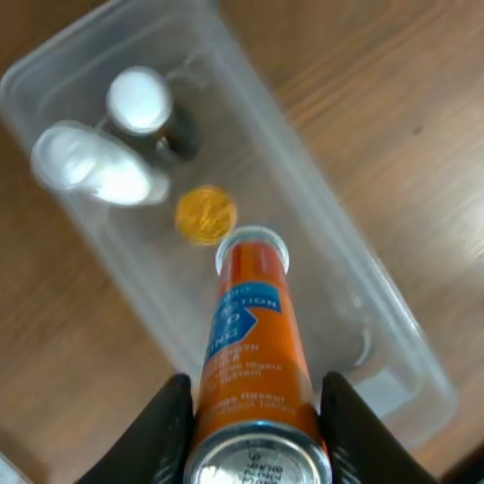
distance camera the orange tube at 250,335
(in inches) Roughly 4.2 in from the viewpoint.
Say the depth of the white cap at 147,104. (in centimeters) I'd say 23.0 cm.
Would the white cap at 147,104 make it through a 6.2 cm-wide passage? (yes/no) yes
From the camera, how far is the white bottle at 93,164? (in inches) The depth is 8.9 in.
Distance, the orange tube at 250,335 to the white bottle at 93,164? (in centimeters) Estimated: 15.9 cm.
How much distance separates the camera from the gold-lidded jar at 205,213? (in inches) It's 11.7 in away.
